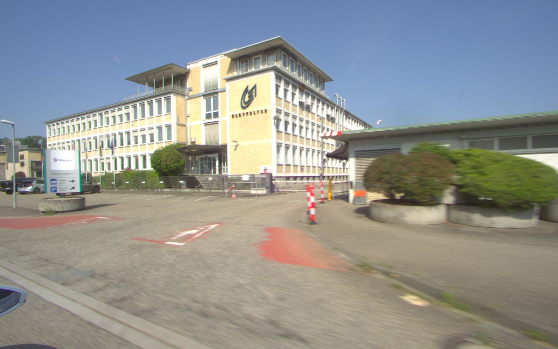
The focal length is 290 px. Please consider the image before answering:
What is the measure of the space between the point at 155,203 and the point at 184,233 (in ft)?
32.9

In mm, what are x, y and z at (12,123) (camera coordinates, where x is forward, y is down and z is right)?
(15277, -2920, -14294)

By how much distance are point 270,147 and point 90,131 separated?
34.3 m

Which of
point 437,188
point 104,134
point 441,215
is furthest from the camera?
point 104,134

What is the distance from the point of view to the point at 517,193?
678cm

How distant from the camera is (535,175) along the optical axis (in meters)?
7.05

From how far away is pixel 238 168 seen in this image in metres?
30.9

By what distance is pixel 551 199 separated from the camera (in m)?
6.65

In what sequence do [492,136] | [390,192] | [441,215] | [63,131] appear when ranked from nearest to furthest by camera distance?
[441,215], [390,192], [492,136], [63,131]

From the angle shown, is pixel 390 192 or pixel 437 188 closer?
pixel 437 188

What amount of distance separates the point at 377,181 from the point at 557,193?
171 inches

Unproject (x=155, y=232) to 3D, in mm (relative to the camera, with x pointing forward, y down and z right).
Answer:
(7933, 1411, -3437)

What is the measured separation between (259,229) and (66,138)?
56047mm

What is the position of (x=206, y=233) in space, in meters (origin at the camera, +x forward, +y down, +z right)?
(7.61, 1.38, -1.95)

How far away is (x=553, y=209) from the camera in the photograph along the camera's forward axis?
26.3 feet

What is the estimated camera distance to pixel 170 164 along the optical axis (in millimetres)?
29985

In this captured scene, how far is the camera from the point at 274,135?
1122 inches

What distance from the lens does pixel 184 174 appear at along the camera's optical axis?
120 ft

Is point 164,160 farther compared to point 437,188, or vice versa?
point 164,160

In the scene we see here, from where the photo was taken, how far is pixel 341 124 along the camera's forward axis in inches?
1819

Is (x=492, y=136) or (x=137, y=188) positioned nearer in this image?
(x=492, y=136)

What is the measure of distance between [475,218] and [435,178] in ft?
4.93

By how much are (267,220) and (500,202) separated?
6382 mm
